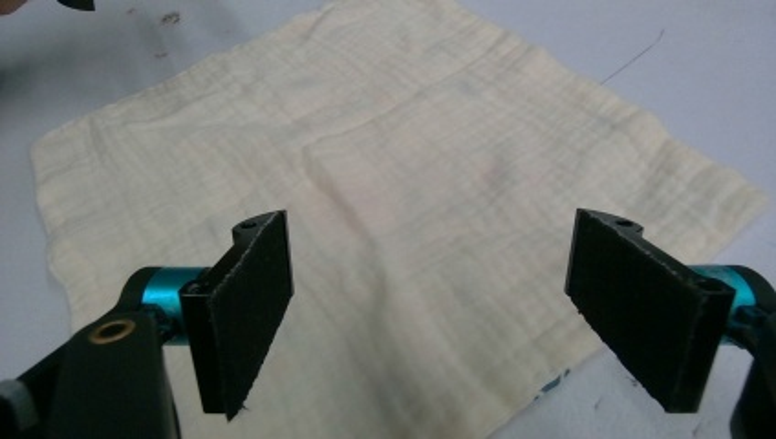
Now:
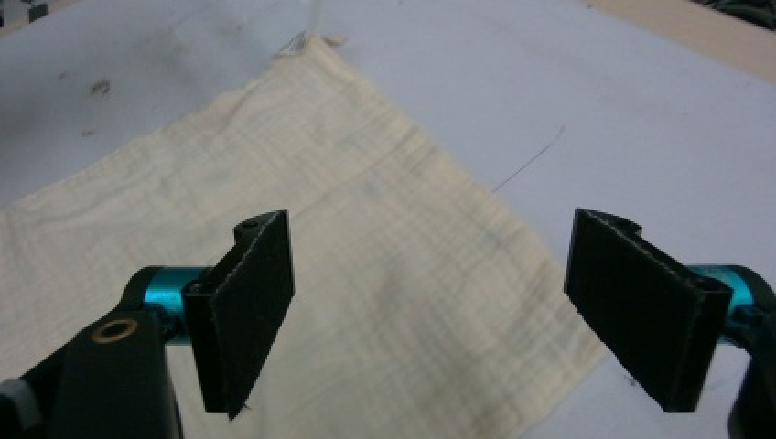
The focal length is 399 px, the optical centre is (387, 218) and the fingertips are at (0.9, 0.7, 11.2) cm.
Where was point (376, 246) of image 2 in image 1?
[479, 134]
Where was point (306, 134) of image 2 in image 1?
[391, 43]
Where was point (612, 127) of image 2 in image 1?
[719, 27]
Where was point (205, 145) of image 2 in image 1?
[286, 57]
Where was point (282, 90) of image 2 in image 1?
[361, 9]
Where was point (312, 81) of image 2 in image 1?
[390, 1]
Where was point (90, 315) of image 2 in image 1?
[182, 201]
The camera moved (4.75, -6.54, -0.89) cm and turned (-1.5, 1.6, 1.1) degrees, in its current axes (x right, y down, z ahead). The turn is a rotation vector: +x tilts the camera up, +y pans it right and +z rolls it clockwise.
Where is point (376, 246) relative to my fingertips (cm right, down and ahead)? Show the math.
Match in image 1: (479, 134)
Lens distortion: small
Corrected for the turn = (479, 134) rotated by (1.5, -1.6, -1.1) degrees = (466, 122)
Parallax in y = 122 - 246 = -124 px
Pixels from centre = 122 - 218 = -96 px
Depth = (focal length * move down - pixels from centre * move ahead) / parallax = (399 * (-6.54) - (-96) * (-0.89)) / (-124) = (-2609.46 - 85.44) / (-124) = -2694.9 / (-124) = 21.7 cm
Right of the camera = (x - centre x) * depth / focal length = (376 - 387) * 21.7 / 399 = -0.6 cm
Down from the camera = (y - centre y) * depth / focal length = (246 - 218) * 21.7 / 399 = 1.5 cm
From the fingertips = (right, down, depth) - fingertips = (-0.6, 1.5, 21.7) - (0.9, 0.7, 11.2) = (-1.5, 0.8, 10.5) cm
Between the fingers? no
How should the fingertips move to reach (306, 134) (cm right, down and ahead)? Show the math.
Match in image 1: (391, 43)
Lens distortion: small
Corrected for the turn = (391, 43) rotated by (1.5, -1.6, -1.1) degrees = (376, 30)
Parallax in y = 30 - 134 = -104 px
Pixels from centre = 30 - 218 = -188 px
Depth = (focal length * move down - pixels from centre * move ahead) / parallax = (399 * (-6.54) - (-188) * (-0.89)) / (-104) = (-2609.46 - 167.32) / (-104) = -2776.78 / (-104) = 26.7 cm
Right of the camera = (x - centre x) * depth / focal length = (306 - 387) * 26.7 / 399 = -5.4 cm
Down from the camera = (y - centre y) * depth / focal length = (134 - 218) * 26.7 / 399 = -5.6 cm
From the fingertips = (right, down, depth) - fingertips = (-5.4, -5.6, 26.7) - (0.9, 0.7, 11.2) = (-6.3, -6.3, 15.5) cm
Between the fingers? no
